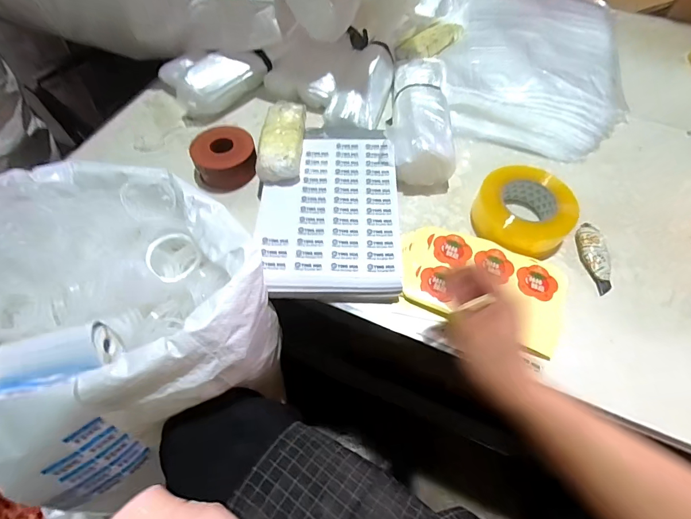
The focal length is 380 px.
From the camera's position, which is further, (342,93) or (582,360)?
(342,93)

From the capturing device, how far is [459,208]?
60.2cm

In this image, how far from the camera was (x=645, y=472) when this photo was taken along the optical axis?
0.301 metres

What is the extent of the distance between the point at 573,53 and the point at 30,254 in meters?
0.985

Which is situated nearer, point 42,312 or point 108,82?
point 42,312

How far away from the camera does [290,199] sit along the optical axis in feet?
1.837

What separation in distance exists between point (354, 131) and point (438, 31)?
32.2 centimetres

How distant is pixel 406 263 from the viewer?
0.533m

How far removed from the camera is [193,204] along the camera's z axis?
0.475 m

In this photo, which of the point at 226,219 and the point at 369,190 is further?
the point at 369,190

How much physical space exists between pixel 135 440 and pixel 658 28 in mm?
1311

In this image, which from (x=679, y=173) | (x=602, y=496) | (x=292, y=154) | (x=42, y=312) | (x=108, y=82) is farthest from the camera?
(x=108, y=82)

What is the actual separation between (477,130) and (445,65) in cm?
16.1

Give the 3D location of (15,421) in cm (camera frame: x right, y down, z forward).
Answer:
(-31.2, 15.3, 35.6)

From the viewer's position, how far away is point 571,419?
1.090ft

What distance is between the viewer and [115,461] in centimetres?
42.6

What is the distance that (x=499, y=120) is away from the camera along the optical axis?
681mm

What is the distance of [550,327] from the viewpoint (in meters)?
0.497

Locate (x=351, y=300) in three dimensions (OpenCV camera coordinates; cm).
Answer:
(0.8, 5.5, 50.4)

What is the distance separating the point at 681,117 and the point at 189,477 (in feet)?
3.454

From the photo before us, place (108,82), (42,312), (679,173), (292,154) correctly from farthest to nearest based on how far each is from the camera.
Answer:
(108,82)
(679,173)
(292,154)
(42,312)

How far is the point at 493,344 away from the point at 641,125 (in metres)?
0.639

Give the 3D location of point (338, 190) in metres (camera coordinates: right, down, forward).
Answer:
(-0.011, -0.105, 0.570)
